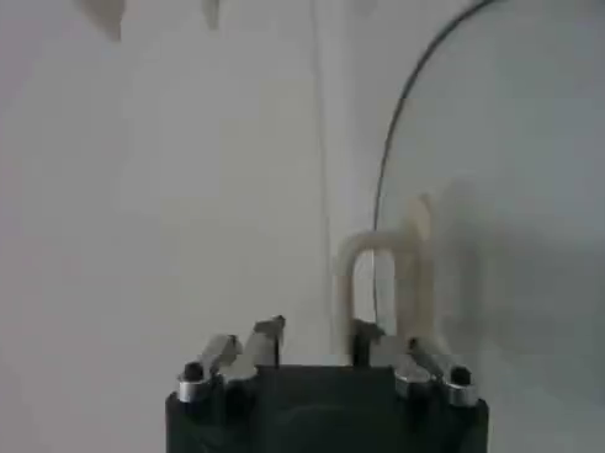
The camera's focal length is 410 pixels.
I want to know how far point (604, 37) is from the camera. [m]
0.132 m or so.

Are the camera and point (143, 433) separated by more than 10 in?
yes

